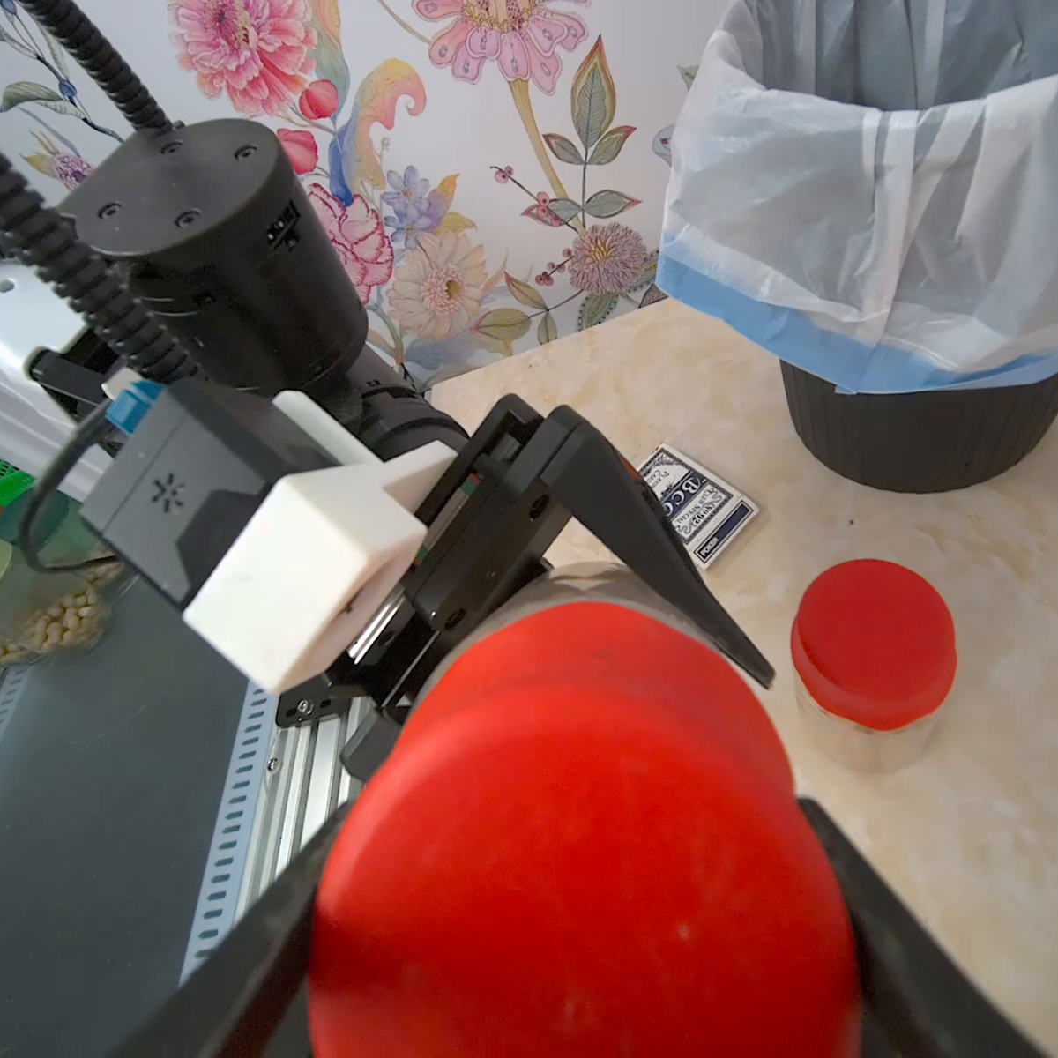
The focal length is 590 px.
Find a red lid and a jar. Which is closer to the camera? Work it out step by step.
Red lid: pixel (870, 629), depth ≈ 27.4 cm
Jar: pixel (36, 611), depth ≈ 63.7 cm
Comparison: 27.4 < 63.7
Closer to the camera: red lid
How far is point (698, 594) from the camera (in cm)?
16.1
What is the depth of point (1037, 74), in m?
0.346
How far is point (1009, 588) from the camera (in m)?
0.381
